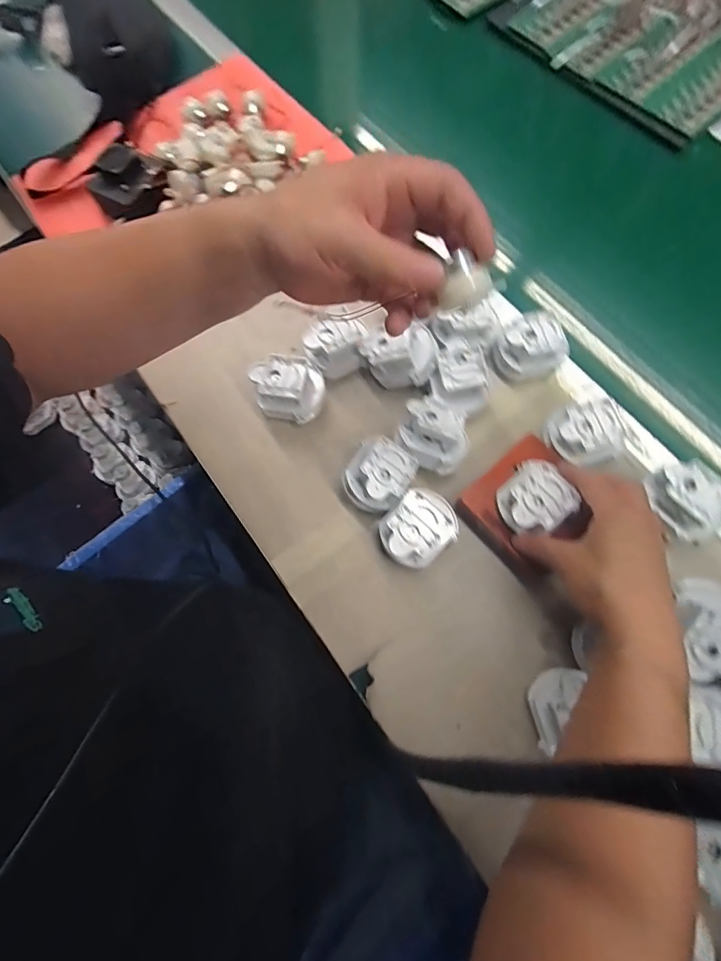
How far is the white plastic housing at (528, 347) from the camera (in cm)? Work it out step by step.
Endpoints: (495, 372), (561, 326)
True size ~ 8.3 cm
Size in the image = sqrt((561 - 495)**2 + (372 - 326)**2) = 80 px
Focal length ~ 420 px
Distance = focal length * true size / size in the image = 420 * 8.3 / 80 = 43.6 cm
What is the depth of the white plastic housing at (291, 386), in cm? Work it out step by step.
Endpoints: (252, 386), (326, 386)
True size ~ 7.6 cm
Size in the image = 326 - 252 = 74 px
Distance = focal length * true size / size in the image = 420 * 7.6 / 74 = 43.1 cm
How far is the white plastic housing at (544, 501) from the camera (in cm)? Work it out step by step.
Endpoints: (506, 526), (563, 477)
True size ~ 6.6 cm
Size in the image = sqrt((563 - 506)**2 + (526 - 477)**2) = 75 px
Distance = focal length * true size / size in the image = 420 * 6.6 / 75 = 37.0 cm
